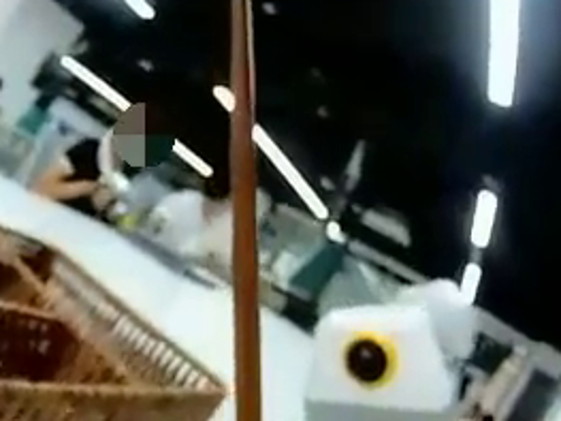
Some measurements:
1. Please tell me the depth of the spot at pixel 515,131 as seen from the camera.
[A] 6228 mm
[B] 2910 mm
B
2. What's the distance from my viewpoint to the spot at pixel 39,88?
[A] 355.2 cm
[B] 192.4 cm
A
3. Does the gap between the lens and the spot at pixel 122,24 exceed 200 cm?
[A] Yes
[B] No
A
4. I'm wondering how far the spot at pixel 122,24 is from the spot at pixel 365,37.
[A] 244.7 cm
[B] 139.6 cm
A
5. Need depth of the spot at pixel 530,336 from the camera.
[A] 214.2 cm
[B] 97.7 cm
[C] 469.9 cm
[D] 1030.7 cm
C
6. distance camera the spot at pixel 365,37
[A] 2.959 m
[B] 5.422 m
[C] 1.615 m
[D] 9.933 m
A
